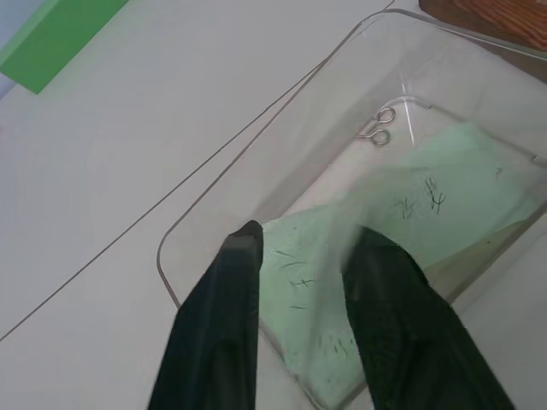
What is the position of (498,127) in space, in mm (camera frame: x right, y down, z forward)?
(96, -34, 142)

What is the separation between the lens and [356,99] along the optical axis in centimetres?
19.2

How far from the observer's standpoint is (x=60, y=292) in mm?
248

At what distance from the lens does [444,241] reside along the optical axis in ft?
0.378

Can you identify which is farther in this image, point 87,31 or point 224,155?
point 87,31

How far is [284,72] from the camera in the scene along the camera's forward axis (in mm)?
227

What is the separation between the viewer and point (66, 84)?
1.287 ft

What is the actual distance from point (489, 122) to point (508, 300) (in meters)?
0.077

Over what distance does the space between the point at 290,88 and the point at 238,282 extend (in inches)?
6.92

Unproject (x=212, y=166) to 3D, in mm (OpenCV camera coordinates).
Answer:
(-41, -26, 222)

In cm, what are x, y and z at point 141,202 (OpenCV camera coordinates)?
(-9.7, -0.2, 24.3)

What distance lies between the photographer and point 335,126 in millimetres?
192

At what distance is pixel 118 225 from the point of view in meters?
0.246

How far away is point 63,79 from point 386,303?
469 millimetres

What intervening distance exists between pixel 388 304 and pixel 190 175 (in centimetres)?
18.7

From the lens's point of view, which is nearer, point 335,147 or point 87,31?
point 335,147

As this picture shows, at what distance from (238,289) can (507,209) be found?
0.103 metres

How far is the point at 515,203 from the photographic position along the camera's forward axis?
11.7cm

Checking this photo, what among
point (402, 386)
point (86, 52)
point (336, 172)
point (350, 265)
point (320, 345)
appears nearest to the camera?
point (402, 386)

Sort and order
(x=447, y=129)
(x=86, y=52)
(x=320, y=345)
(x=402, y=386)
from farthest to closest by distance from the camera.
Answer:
(x=86, y=52)
(x=447, y=129)
(x=320, y=345)
(x=402, y=386)

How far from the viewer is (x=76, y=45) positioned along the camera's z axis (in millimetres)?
411

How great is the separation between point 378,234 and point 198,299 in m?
0.046
